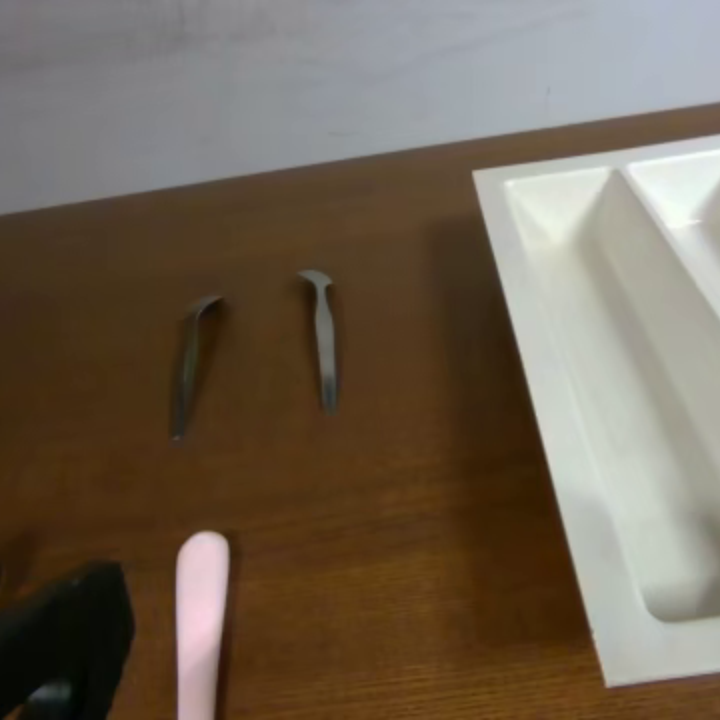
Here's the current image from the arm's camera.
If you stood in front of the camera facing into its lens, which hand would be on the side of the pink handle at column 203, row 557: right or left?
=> right
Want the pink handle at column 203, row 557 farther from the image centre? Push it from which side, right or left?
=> right
